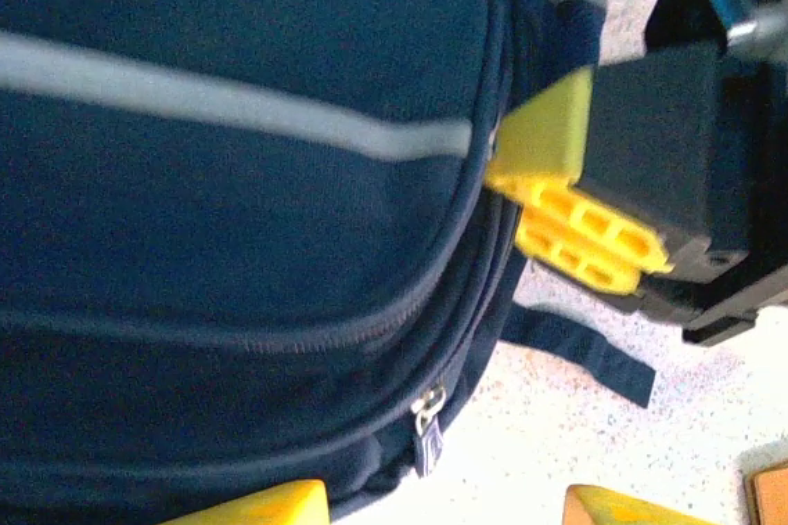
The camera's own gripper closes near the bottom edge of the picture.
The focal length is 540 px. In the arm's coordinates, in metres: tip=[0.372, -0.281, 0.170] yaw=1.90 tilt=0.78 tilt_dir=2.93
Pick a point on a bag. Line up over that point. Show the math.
Bag: at (261, 268)
Where the gripper would land: (348, 476)
Gap right in the picture ≈ -0.028 m
Gap up in the picture ≈ 0.052 m
Picture right, in the arm's axes = (cos(yaw), sin(yaw)) = (cos(1.90), sin(1.90)) = (-0.323, 0.946)
Picture up, in the arm's axes = (-sin(yaw), cos(yaw)) = (-0.946, -0.323)
Move = gap right · picture right + gap up · picture up = -0.028 · (-0.323, 0.946) + 0.052 · (-0.946, -0.323) = (-0.040, -0.043) m
Goal = tip + move = (0.372, -0.281) + (-0.040, -0.043) = (0.332, -0.324) m
Length of the move = √((-0.040)² + (-0.043)²) = 0.059 m
Lined up to begin with (within 0.02 m)? 0.059 ≥ 0.02, so no
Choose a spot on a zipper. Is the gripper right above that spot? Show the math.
Zipper: at (427, 406)
Where the gripper would land: (348, 476)
Gap right in the picture ≈ 0.020 m
Gap up in the picture ≈ 0.019 m
Picture right, in the arm's axes = (cos(yaw), sin(yaw)) = (cos(1.90), sin(1.90)) = (-0.323, 0.946)
Picture up, in the arm's axes = (-sin(yaw), cos(yaw)) = (-0.946, -0.323)
Move = gap right · picture right + gap up · picture up = 0.020 · (-0.323, 0.946) + 0.019 · (-0.946, -0.323) = (-0.024, 0.013) m
Goal = tip + move = (0.372, -0.281) + (-0.024, 0.013) = (0.348, -0.268) m
Length of the move = √((-0.024)² + 0.013²) = 0.027 m
Lined up (within 0.02 m)? 0.027 ≥ 0.02, so no
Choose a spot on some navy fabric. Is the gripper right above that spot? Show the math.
Navy fabric: at (543, 330)
Where the gripper would land: (348, 476)
Gap right in the picture ≈ 0.132 m
Gap up in the picture ≈ 0.061 m
Picture right, in the arm's axes = (cos(yaw), sin(yaw)) = (cos(1.90), sin(1.90)) = (-0.323, 0.946)
Picture up, in the arm's axes = (-sin(yaw), cos(yaw)) = (-0.946, -0.323)
Move = gap right · picture right + gap up · picture up = 0.132 · (-0.323, 0.946) + 0.061 · (-0.946, -0.323) = (-0.100, 0.105) m
Goal = tip + move = (0.372, -0.281) + (-0.100, 0.105) = (0.272, -0.176) m
Length of the move = √((-0.100)² + 0.105²) = 0.145 m
Lined up (within 0.02 m)? 0.145 ≥ 0.02, so no
